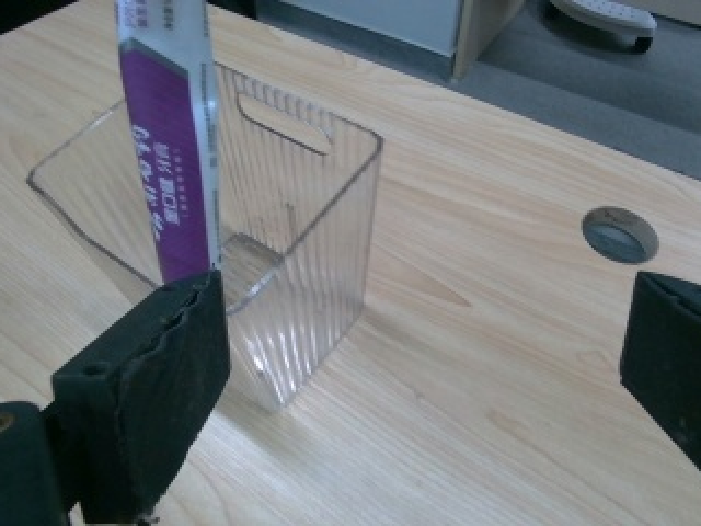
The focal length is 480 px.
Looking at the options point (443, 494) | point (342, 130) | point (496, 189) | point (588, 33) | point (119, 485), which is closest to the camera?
point (119, 485)

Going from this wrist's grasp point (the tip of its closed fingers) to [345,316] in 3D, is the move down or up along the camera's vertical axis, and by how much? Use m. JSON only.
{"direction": "down", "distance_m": 0.021}

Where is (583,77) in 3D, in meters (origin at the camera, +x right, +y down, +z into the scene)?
(0.740, -0.587, 1.451)

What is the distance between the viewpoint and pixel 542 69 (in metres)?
1.481

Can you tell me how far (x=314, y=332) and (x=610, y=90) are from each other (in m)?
1.549

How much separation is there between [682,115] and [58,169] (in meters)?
1.638

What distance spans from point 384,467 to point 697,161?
1.414m

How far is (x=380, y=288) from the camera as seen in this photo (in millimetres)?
281

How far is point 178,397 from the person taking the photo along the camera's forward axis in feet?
0.248

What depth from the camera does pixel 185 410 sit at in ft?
0.255

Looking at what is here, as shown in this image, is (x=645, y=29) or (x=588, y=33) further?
(x=588, y=33)

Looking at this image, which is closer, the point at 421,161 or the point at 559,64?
the point at 421,161

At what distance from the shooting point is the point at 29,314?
27.6cm

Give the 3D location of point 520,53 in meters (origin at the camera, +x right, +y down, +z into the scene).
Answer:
(0.563, -0.694, 1.534)

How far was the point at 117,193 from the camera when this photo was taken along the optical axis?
0.710 feet

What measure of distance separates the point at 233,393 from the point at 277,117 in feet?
0.449

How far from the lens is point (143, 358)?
0.066 meters

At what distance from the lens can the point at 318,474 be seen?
22.0 cm

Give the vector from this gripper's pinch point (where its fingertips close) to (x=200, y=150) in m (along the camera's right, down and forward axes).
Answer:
(-0.083, -0.056, 0.103)

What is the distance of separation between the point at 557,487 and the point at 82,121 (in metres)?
0.404

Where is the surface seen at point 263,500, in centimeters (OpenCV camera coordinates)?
(-3.8, 10.6, 21.4)

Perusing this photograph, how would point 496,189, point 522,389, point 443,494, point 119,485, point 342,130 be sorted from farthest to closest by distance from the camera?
1. point 496,189
2. point 522,389
3. point 443,494
4. point 342,130
5. point 119,485

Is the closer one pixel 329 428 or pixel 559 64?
pixel 329 428

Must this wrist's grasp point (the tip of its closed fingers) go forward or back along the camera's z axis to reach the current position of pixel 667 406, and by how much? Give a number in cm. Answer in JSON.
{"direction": "back", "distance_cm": 3.4}

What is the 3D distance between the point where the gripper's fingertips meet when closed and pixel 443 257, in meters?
0.187

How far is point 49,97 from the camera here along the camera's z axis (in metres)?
0.398

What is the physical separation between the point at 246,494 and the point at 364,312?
109 millimetres
